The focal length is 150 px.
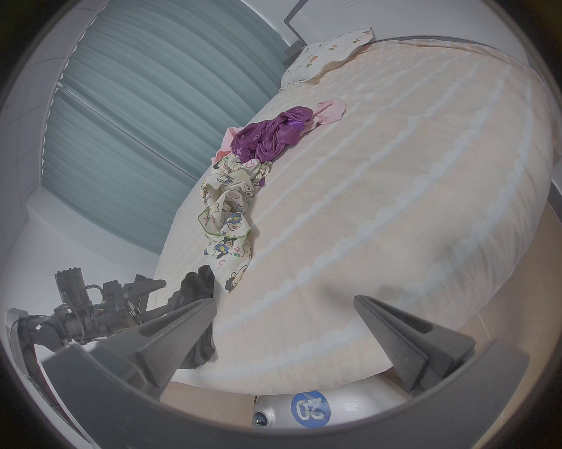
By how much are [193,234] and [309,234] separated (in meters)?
0.530

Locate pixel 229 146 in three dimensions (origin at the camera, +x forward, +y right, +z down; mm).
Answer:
(419, -155, -240)

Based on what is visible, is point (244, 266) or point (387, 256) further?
point (244, 266)

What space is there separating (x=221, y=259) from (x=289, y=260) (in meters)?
0.151

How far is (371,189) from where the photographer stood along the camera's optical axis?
0.536 feet

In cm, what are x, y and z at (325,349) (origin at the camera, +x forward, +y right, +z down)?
(11.9, 4.3, 12.1)

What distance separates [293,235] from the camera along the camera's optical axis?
0.217 metres

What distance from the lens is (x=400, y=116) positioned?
0.557ft

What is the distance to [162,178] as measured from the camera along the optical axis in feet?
4.808

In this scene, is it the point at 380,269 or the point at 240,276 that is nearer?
the point at 380,269

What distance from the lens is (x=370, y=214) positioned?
152 mm

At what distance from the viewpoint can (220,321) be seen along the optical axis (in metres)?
0.232

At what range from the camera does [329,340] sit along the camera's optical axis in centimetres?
12.1

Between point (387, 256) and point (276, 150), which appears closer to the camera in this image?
point (387, 256)

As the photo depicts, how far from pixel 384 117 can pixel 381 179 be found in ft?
0.459

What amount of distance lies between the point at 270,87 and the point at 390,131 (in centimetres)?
159.5

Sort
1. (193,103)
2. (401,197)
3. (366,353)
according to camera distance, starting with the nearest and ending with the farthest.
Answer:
(366,353), (401,197), (193,103)

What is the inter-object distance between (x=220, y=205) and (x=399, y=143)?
12.24 inches

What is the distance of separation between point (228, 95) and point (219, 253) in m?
1.572

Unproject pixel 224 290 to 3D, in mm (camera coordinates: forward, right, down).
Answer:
(255, -103, 119)

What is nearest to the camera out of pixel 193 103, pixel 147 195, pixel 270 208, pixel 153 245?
pixel 270 208

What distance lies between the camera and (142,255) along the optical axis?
6.290ft

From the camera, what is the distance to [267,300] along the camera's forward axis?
19.1cm
